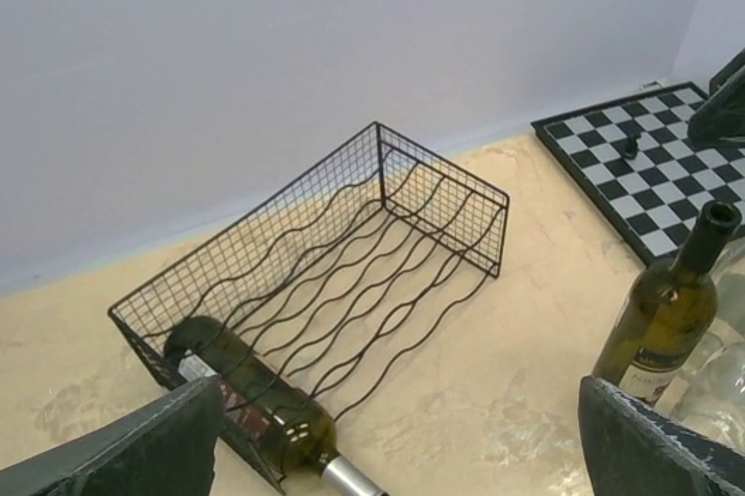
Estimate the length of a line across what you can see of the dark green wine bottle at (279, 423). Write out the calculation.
Actual size ≈ 6.4 cm
Edge pixels: (257, 446), (307, 396)
Size in the image = √((307 − 257)² + (446 − 396)²) = 71 px
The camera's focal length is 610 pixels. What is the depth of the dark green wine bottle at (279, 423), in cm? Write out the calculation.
Depth = focal length × actual size ÷ size in the image = 610 × 6.4 ÷ 71 = 55.0 cm
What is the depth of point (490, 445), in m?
0.640
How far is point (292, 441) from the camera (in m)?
0.563
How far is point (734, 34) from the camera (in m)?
0.934
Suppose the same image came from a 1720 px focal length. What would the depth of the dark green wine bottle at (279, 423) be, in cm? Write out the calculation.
Depth = focal length × actual size ÷ size in the image = 1720 × 6.4 ÷ 71 = 155.0 cm
